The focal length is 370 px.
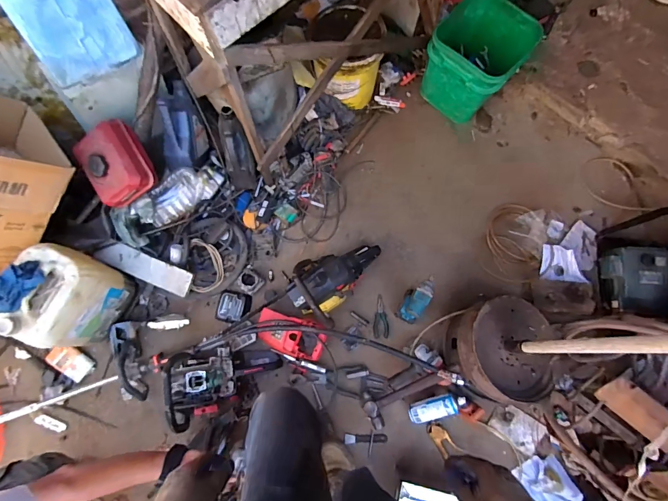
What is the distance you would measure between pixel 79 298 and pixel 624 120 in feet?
7.080

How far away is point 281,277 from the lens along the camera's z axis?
145.6cm

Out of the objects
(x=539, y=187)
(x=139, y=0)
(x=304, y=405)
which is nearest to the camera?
(x=304, y=405)

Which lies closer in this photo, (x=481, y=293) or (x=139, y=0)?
(x=139, y=0)

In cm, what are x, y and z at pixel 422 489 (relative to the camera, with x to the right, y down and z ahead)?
(27.3, 74.0, 117.1)

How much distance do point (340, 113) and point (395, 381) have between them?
3.487ft

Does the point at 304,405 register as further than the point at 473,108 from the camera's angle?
No

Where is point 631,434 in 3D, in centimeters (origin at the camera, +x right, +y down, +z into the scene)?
(86.3, 53.3, 110.1)

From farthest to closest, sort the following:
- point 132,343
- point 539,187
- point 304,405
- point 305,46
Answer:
point 539,187, point 132,343, point 305,46, point 304,405

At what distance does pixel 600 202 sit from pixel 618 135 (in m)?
0.335

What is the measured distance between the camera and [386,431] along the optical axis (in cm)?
130.1

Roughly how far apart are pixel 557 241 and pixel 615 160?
0.451 metres

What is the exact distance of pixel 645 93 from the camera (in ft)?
5.300

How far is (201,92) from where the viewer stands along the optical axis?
123.2 cm

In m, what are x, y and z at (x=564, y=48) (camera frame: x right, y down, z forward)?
(0.963, -0.848, 1.551)

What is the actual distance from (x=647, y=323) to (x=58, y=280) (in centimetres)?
169.0

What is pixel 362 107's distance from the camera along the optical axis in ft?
5.001

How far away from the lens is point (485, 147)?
156.7cm

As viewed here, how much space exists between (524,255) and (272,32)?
1169 millimetres

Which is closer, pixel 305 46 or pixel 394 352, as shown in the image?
pixel 305 46

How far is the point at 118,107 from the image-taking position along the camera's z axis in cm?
120.6

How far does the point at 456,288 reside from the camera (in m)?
1.462

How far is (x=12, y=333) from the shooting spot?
1036mm
